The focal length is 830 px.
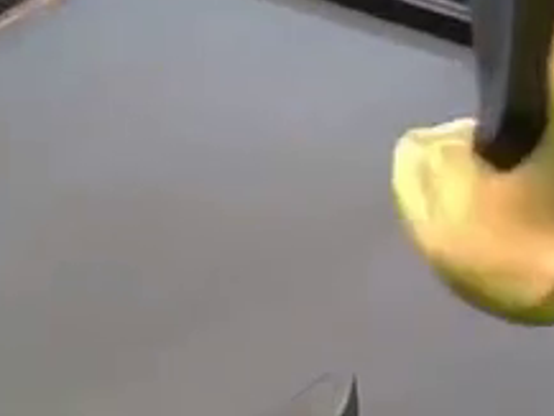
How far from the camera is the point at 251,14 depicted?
1.924 feet

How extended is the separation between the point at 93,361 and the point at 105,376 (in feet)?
0.035

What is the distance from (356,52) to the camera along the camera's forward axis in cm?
55.8

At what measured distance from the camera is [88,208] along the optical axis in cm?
42.6

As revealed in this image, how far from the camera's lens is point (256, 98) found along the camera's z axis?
20.01 inches

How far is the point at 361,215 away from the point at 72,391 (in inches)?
6.64

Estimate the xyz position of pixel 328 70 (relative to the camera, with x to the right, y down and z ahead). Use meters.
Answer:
(0.035, -0.087, 0.539)

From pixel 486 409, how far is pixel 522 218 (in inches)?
10.64

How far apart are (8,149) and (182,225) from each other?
10.6cm

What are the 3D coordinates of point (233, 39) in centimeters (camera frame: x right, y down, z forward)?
(-2.5, -10.8, 55.8)

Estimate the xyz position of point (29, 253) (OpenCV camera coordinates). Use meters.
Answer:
(-0.110, 0.022, 0.401)

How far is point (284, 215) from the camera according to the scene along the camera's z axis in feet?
1.409

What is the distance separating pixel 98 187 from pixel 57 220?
3.0cm

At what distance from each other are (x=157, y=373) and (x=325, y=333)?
74 mm

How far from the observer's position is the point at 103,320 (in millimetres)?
371

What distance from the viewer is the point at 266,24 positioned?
22.67 inches

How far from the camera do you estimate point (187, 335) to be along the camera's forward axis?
366mm

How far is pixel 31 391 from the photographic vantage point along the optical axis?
0.342 m
